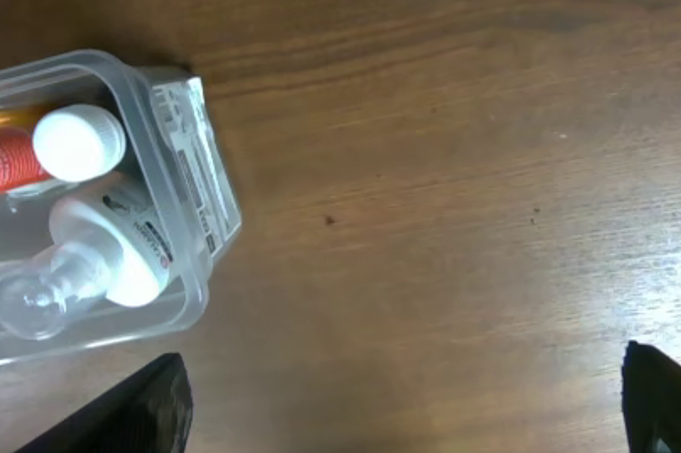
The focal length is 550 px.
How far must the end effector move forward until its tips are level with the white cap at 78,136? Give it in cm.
13.4 cm
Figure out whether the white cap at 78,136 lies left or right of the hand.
left
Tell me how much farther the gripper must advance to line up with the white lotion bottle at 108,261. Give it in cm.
13.2 cm
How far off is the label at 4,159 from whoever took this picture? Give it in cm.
22.0 cm
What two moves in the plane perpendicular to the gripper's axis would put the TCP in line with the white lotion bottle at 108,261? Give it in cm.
12.2 cm to the left, 6.0 cm down
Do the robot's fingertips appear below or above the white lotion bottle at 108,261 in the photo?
below
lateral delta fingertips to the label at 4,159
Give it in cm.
15.5 cm to the left
